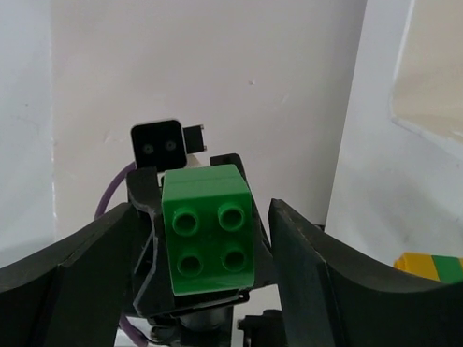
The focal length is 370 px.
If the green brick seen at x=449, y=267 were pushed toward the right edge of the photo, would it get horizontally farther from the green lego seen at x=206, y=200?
yes
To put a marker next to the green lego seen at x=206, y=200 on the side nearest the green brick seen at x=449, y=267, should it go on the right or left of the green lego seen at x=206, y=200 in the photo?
right
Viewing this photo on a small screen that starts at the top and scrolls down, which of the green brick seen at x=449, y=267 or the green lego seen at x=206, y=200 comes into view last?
the green brick
